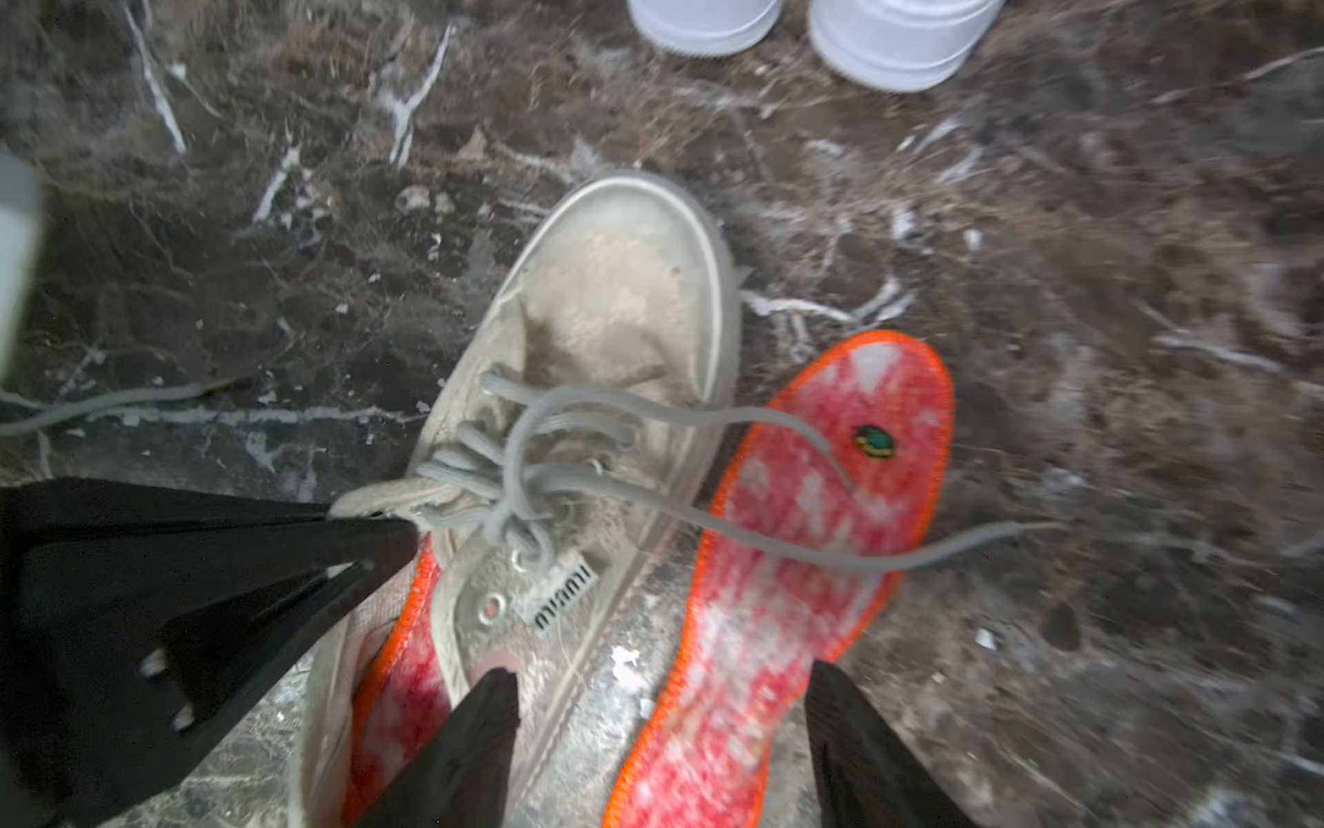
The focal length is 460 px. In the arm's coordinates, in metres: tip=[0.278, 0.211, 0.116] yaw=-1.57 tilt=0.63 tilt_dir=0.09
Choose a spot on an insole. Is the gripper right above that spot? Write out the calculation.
Insole: pixel (774, 613)
Where the gripper would land: (673, 594)
Offset right in the image ~ 0.039 m
Offset up in the image ~ -0.001 m
Image right, in the arm's axes = (cos(yaw), sin(yaw)) = (cos(-1.57), sin(-1.57)) = (0.001, -1.000)
Image up, in the arm's axes = (-sin(yaw), cos(yaw)) = (1.000, 0.001)
Move = offset right * image right + offset up * image up = 0.039 * (0.001, -1.000) + (-0.001) * (1.000, 0.001) = (-0.001, -0.039) m
New position = tip + move = (0.278, 0.211) + (-0.001, -0.039) = (0.277, 0.172) m
Distance to move = sqrt((-0.001)**2 + (-0.039)**2) = 0.039 m
Lined up (within 0.02 m)? 0.039 >= 0.02, so no
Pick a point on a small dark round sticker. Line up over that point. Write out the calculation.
Small dark round sticker: pixel (876, 441)
Where the gripper would land: (673, 594)
Offset right in the image ~ 0.084 m
Offset up in the image ~ 0.061 m
Image right, in the arm's axes = (cos(yaw), sin(yaw)) = (cos(-1.57), sin(-1.57)) = (0.001, -1.000)
Image up, in the arm's axes = (-sin(yaw), cos(yaw)) = (1.000, 0.001)
Move = offset right * image right + offset up * image up = 0.084 * (0.001, -1.000) + 0.061 * (1.000, 0.001) = (0.061, -0.084) m
New position = tip + move = (0.278, 0.211) + (0.061, -0.084) = (0.339, 0.127) m
Distance to move = sqrt(0.061**2 + (-0.084)**2) = 0.104 m
Already lined up (within 0.02 m)? 0.104 >= 0.02, so no
